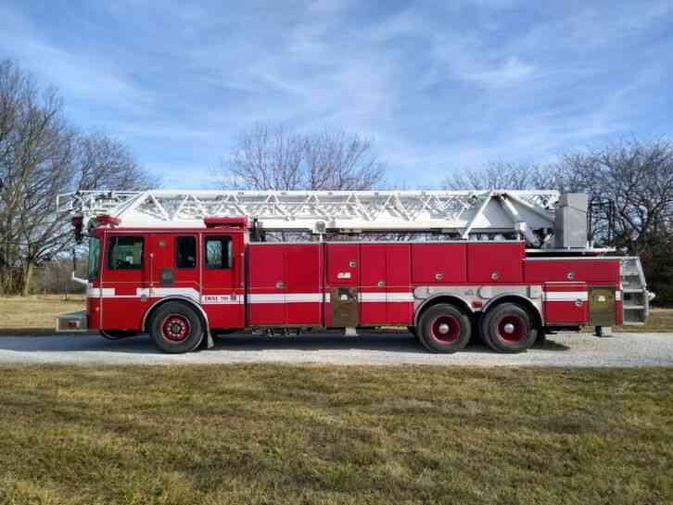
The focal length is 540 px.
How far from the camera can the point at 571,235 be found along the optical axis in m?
10.7

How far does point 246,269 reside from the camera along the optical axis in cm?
1066

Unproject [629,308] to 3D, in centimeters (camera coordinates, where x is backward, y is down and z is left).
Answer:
(-1048, 108, -570)

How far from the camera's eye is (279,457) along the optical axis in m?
4.57

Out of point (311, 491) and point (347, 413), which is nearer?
point (311, 491)

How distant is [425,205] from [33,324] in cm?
1253

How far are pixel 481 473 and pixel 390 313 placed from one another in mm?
6415

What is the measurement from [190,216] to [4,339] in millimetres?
5591

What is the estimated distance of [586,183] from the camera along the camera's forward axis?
1302 inches

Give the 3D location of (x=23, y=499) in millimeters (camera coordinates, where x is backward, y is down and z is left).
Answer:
(-3740, 1716, 2169)

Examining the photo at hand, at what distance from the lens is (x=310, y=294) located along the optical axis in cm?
1062

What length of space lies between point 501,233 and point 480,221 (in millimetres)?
593

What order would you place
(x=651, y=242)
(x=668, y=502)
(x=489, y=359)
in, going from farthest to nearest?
(x=651, y=242)
(x=489, y=359)
(x=668, y=502)

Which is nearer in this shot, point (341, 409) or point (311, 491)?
point (311, 491)

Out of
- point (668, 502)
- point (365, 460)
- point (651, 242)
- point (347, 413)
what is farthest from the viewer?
point (651, 242)

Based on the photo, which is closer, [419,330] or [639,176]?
[419,330]

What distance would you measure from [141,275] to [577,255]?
860cm

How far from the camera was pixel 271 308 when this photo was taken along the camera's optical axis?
10.6 meters

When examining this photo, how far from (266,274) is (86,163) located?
31.4 meters

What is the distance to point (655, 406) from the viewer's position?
611 centimetres

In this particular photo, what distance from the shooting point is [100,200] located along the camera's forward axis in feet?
39.1

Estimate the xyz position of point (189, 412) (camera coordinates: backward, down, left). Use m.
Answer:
(-5.98, 1.78, 1.63)

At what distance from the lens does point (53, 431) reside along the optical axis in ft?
17.3
